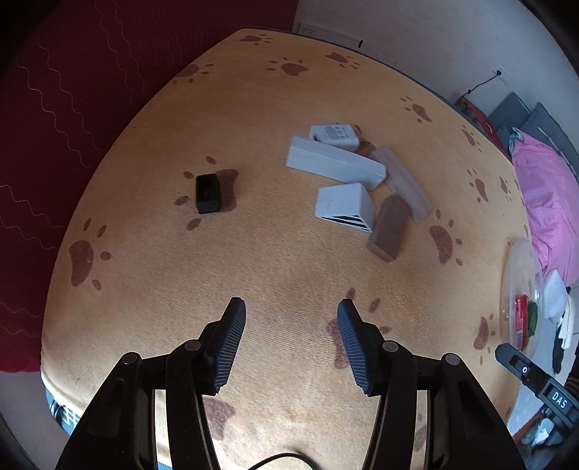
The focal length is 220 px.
range to the long white box @ 335,163 (cm) ... 18.4
the white charger @ 335,136 depth from viewpoint (cm) ... 19.8
the white striped box @ 344,207-the table @ 253,109 closer to camera ... white striped box
camera-to-pale wooden block @ 402,181 distance (cm) ... 20.6
the spot at pixel 417,247 camera depth (cm) ... 20.5
depth reading for the dark wooden block @ 389,228 (cm) ... 18.7
the small black box @ 207,192 depth estimate (cm) ... 16.1
line length the dark wooden block @ 389,228 to the spot at pixel 434,168 (cm) ... 15.1
